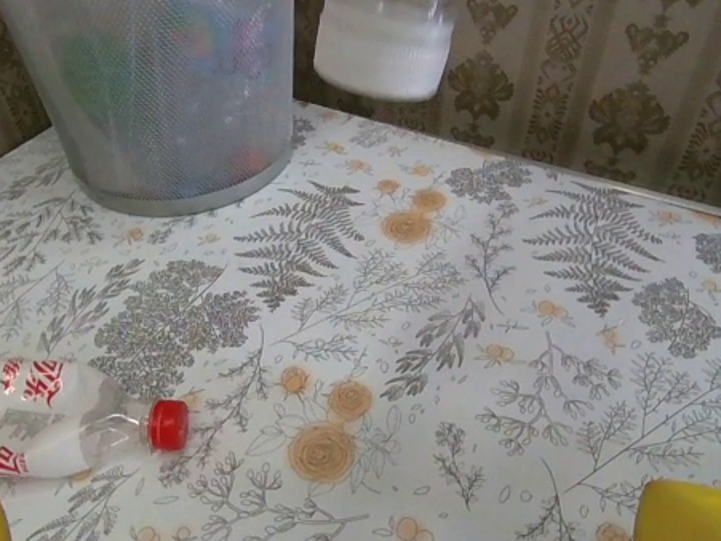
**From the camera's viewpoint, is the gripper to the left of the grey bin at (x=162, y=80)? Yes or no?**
no

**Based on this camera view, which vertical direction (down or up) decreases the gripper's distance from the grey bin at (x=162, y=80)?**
up

